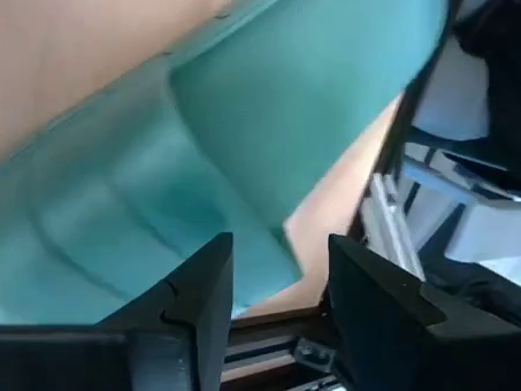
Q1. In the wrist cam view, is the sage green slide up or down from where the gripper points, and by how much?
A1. 1.0 inches up

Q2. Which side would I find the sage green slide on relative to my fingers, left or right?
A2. left

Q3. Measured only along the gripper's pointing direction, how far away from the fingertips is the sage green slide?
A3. around 0.7 inches

